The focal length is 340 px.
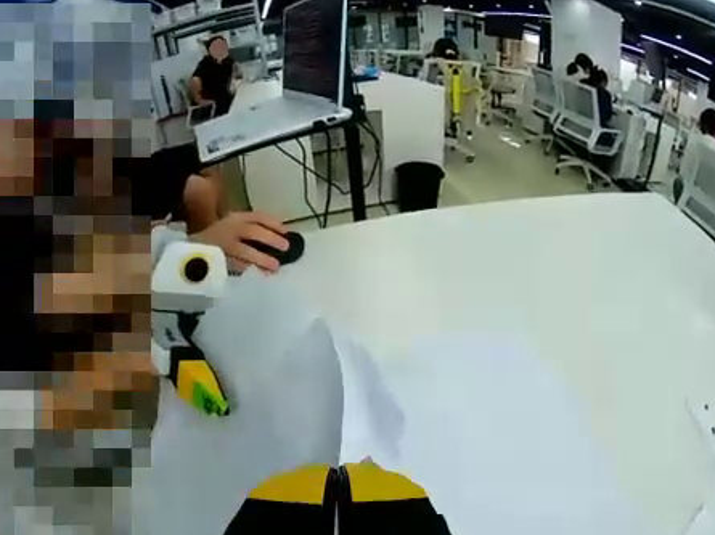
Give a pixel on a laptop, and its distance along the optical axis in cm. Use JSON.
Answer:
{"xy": [294, 76], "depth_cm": 66.8}

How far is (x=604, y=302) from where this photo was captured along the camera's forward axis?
0.359m

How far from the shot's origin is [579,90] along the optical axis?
207.9cm

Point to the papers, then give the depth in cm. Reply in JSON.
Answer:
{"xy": [461, 453], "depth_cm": 23.7}

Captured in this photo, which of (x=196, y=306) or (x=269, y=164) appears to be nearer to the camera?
(x=196, y=306)

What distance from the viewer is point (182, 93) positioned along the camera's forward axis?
131.52 inches

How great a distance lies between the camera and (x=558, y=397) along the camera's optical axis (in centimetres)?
26.7

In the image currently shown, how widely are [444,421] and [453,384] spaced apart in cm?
4.0

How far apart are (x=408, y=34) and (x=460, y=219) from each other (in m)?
4.870

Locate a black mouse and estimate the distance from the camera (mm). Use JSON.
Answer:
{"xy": [293, 246], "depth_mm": 444}

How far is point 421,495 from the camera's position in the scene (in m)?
0.080

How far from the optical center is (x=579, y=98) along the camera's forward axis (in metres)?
2.129

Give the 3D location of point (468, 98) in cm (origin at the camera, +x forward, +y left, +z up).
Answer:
(222.7, -83.7, 128.8)

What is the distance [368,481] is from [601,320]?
389mm

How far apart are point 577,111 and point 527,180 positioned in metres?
0.872

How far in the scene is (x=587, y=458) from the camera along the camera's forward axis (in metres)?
0.213

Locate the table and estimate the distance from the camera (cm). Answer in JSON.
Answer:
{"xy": [577, 278], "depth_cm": 39.8}

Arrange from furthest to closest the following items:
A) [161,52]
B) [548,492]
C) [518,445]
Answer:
[161,52], [518,445], [548,492]

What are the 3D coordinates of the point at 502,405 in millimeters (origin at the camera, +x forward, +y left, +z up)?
(269, -134, -121)

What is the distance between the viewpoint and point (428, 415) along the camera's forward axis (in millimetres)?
269

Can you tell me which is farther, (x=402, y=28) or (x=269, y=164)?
(x=402, y=28)
